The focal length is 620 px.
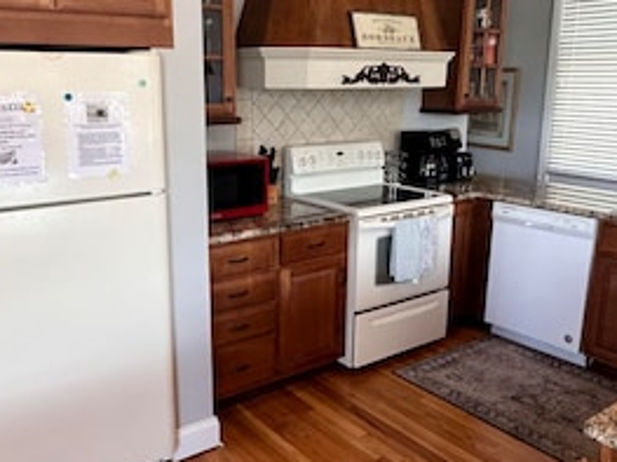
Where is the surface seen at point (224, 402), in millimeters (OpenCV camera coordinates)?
(-417, 819, 2964)

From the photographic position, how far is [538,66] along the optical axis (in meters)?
4.50

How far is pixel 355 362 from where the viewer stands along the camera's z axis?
3274 mm

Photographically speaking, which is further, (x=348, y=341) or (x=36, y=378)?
(x=348, y=341)

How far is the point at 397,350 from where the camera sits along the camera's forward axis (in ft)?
11.3

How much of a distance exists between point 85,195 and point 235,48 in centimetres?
135

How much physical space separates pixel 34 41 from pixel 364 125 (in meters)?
2.31

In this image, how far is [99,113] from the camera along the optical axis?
6.52ft

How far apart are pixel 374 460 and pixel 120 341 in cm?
117

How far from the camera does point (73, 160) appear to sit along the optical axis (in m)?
1.97

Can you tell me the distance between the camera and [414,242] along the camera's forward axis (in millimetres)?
3282

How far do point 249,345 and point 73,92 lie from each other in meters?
1.47

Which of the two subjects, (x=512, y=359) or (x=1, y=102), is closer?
(x=1, y=102)

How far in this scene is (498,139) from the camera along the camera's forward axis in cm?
484

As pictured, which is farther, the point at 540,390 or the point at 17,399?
the point at 540,390

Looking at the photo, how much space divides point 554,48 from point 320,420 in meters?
3.09

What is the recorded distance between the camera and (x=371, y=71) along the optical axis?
10.8 feet

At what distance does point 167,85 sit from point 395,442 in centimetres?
177

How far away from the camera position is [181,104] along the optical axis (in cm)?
228

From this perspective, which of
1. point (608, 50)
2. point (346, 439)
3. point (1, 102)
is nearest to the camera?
point (1, 102)

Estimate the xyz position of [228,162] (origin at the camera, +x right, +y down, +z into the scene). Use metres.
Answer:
(-0.38, -0.32, 2.88)

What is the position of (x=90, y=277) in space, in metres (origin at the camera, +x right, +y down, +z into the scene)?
(-0.75, 0.16, 2.08)

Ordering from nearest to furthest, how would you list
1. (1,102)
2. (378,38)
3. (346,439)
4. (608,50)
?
(1,102) → (346,439) → (378,38) → (608,50)
